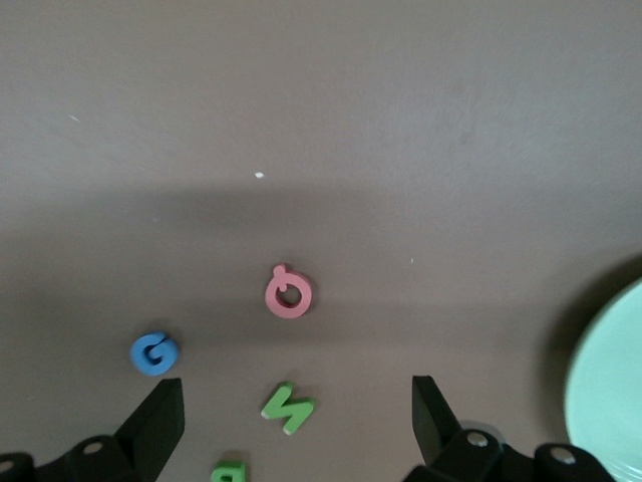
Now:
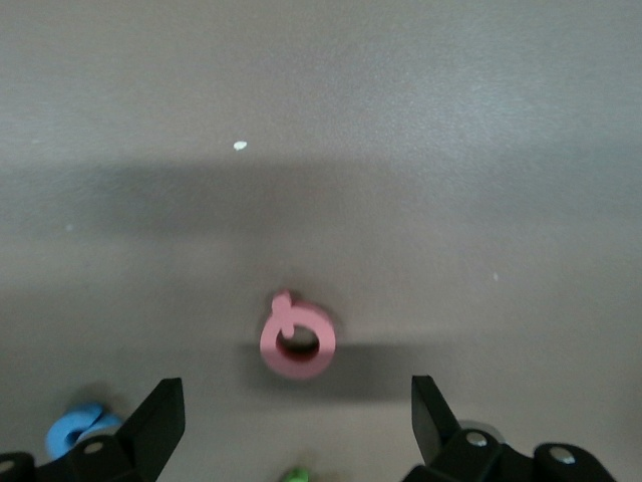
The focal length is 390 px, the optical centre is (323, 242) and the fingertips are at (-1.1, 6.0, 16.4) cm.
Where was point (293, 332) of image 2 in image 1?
[286, 288]
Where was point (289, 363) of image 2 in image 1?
[282, 307]
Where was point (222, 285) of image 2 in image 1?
[243, 258]
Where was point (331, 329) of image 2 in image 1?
[309, 288]
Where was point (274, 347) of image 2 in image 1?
[273, 297]
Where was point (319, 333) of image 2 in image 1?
[301, 290]
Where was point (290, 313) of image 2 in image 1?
[284, 277]
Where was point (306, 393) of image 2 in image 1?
[293, 329]
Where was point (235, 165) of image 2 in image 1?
[256, 187]
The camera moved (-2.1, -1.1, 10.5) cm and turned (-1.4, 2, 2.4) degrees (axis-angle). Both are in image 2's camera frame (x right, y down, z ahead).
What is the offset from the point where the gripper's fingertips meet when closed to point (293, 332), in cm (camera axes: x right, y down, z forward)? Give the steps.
In image 1: (286, 288)
Lens distortion: small
Corrected for the turn = (286, 288) rotated by (1.4, -2, -2.4) degrees = (274, 280)
Disparity in y = 280 − 332 = -52 px
Pixels from centre = 280 − 242 = 38 px
Depth = (focal length × move down − pixels from centre × move ahead) / disparity = (390 × (-1.1) − 38 × 10.5) / (-52) = (-429 − 399) / (-52) = -828 / (-52) = 15.9 cm
Right of the camera = (x − centre x) × depth / focal length = (293 − 323) × 15.9 / 390 = -1.2 cm
Down from the camera = (y − centre y) × depth / focal length = (332 − 242) × 15.9 / 390 = 3.7 cm
From the fingertips = (right, down, depth) − fingertips = (-1.2, 3.7, 15.9) − (-1.1, 6.0, 16.4) = (-0.1, -2.3, -0.5) cm
If I closed now, would that point be between the fingertips? no
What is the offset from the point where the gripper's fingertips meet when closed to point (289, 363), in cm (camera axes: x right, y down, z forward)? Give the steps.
In image 1: (282, 307)
Lens distortion: small
Corrected for the turn = (282, 307) rotated by (1.4, -2, -2.4) degrees = (271, 299)
Disparity in y = 299 − 363 = -64 px
Pixels from centre = 299 − 242 = 57 px
Depth = (focal length × move down − pixels from centre × move ahead) / disparity = (390 × (-1.1) − 57 × 10.5) / (-64) = (-429 − 598.5) / (-64) = -1027.5 / (-64) = 16.1 cm
Right of the camera = (x − centre x) × depth / focal length = (289 − 323) × 16.1 / 390 = -1.4 cm
Down from the camera = (y − centre y) × depth / focal length = (363 − 242) × 16.1 / 390 = 5.0 cm
From the fingertips = (right, down, depth) − fingertips = (-1.4, 5.0, 16.1) − (-1.1, 6.0, 16.4) = (-0.3, -1.0, -0.3) cm
If I closed now, would that point be between the fingertips? maybe
